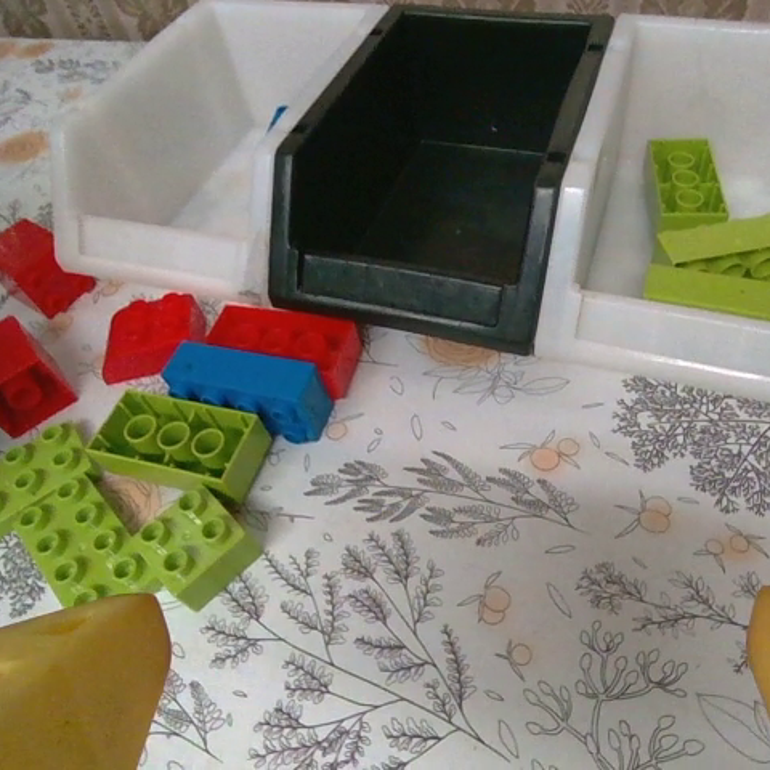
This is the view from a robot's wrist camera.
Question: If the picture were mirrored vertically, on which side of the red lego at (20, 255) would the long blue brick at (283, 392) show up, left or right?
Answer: right

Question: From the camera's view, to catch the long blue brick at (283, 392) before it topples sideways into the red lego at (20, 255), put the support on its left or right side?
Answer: left

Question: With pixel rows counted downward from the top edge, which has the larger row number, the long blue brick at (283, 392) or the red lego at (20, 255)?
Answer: the long blue brick

